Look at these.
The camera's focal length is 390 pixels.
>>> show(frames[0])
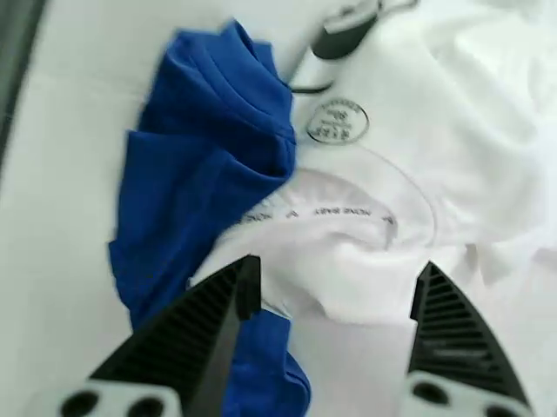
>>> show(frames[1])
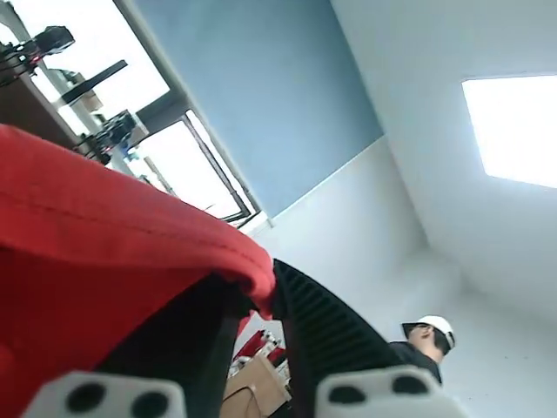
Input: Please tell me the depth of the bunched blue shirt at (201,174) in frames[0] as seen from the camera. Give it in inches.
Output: 8.6 in
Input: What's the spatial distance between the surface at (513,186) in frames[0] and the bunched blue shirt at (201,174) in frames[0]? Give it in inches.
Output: 5.9 in
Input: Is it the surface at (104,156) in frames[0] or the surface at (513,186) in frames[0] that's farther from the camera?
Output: The surface at (104,156) in frames[0]
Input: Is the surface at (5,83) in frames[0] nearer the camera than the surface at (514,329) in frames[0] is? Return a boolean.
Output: False
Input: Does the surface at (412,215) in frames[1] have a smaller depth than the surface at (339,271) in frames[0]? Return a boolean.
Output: False
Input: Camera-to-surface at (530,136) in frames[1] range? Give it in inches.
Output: 55.9 in
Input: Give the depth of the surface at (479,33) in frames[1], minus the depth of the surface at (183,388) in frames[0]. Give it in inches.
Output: 54.9 in
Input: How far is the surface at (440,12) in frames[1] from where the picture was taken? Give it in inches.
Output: 62.2 in
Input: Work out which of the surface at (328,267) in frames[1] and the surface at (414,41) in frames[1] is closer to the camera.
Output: The surface at (414,41) in frames[1]
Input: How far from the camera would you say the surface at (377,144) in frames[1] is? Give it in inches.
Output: 104.2 in
